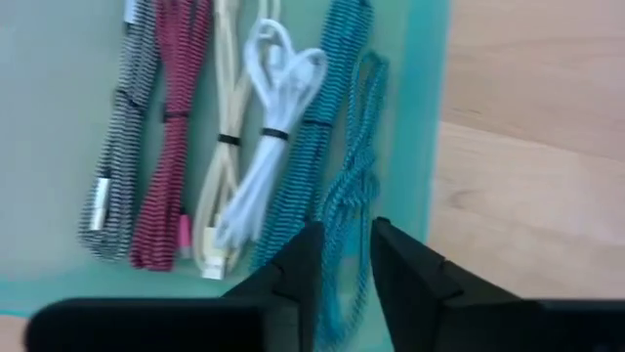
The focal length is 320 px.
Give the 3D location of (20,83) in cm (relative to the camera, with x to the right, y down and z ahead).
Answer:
(-18.7, -6.1, 20.1)

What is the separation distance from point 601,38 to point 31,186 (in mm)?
354

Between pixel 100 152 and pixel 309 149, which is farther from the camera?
pixel 100 152

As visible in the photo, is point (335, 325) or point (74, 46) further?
point (74, 46)

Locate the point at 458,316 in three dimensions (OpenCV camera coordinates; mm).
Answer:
(24, 23, 52)

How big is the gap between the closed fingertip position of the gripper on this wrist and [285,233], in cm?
6.0

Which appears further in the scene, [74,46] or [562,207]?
[74,46]

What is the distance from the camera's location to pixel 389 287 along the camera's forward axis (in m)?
0.085

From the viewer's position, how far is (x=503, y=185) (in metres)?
0.179

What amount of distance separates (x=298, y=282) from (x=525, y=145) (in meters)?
0.176

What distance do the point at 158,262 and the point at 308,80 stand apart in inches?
4.93

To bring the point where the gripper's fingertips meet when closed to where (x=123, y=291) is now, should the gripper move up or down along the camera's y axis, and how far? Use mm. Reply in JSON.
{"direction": "down", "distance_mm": 49}

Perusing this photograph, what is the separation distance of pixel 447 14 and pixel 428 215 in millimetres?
121

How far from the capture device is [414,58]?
0.616 ft

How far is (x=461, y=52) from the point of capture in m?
0.187

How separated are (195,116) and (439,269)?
16.5 cm

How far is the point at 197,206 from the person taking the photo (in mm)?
184

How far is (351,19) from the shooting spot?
17.7cm

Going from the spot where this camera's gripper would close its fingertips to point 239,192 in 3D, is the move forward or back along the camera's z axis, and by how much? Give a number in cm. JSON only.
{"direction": "forward", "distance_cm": 4.8}

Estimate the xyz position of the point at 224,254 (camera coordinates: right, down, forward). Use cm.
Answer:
(-4.7, 4.0, 16.8)

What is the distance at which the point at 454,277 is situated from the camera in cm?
6.5

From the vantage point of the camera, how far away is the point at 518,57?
18.5 cm

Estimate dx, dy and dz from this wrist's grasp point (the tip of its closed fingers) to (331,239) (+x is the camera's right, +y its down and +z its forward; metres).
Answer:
(0.000, 0.014, 0.061)

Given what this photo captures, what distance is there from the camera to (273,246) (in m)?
0.163

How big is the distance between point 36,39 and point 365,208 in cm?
23.5
